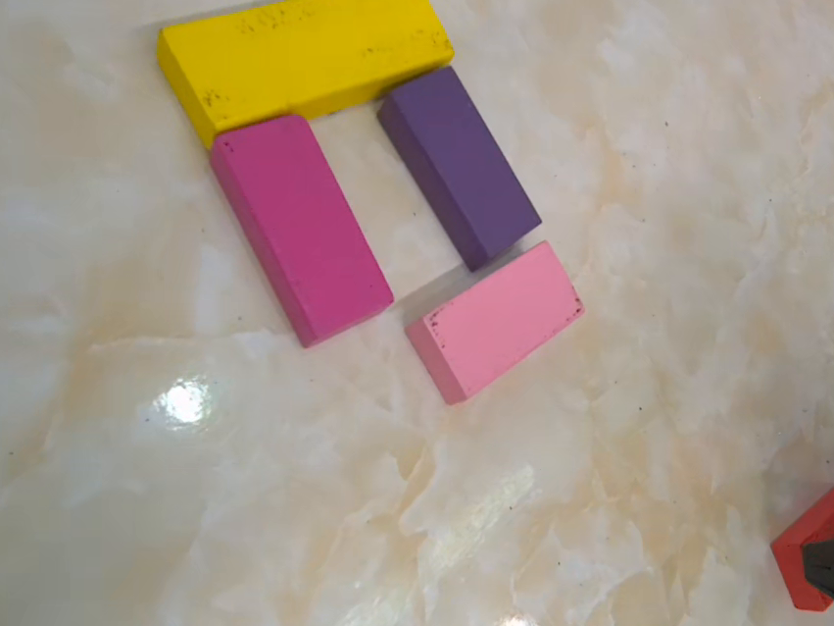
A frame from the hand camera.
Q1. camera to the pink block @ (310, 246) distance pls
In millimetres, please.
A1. Approximately 191 mm

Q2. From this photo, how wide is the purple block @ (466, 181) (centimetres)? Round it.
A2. Approximately 3 cm

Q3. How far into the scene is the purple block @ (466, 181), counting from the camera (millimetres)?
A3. Approximately 223 mm

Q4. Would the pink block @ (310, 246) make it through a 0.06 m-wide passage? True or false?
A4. True

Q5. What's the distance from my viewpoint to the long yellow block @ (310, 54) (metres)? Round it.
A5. Approximately 0.20 m

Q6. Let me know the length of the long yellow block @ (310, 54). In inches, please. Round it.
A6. Approximately 4 in

